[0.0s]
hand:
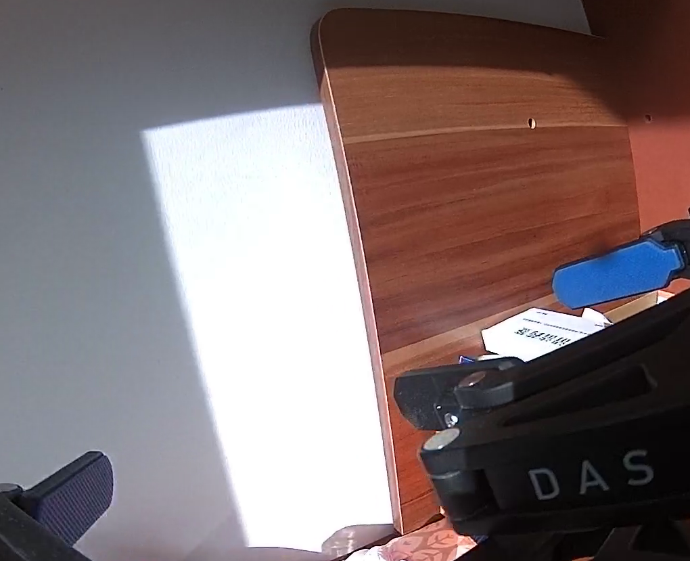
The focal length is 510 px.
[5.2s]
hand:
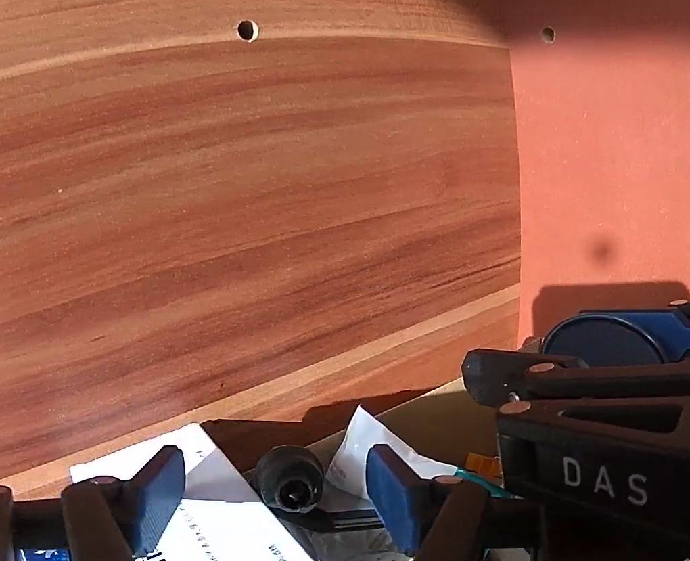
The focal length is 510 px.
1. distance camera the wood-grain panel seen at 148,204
Depth: 158 millimetres.
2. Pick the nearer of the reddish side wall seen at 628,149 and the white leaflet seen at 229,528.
The white leaflet is nearer the lens.
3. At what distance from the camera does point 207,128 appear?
164 millimetres, roughly.
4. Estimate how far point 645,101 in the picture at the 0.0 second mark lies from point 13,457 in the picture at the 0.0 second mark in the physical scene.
Around 592 millimetres.
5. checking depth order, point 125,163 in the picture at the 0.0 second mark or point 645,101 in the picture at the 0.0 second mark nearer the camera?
Point 125,163 in the picture at the 0.0 second mark.
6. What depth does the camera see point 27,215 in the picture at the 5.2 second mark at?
134 millimetres from the camera.
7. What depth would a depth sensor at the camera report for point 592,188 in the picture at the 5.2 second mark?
231 millimetres.
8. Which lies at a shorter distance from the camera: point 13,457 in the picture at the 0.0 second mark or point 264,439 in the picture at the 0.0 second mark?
The nearer one is point 13,457 in the picture at the 0.0 second mark.
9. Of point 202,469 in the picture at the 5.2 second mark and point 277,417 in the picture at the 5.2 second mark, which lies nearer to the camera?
Closer: point 202,469 in the picture at the 5.2 second mark
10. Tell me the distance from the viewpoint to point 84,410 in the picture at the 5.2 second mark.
Close to 156 millimetres.
